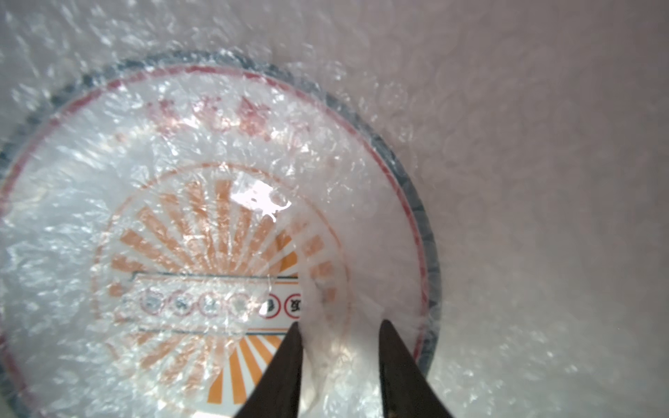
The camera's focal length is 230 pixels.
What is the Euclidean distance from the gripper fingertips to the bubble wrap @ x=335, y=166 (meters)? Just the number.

0.068

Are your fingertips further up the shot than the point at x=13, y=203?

no

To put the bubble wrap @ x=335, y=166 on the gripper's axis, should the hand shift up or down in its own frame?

up

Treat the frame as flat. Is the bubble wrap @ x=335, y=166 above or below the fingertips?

above

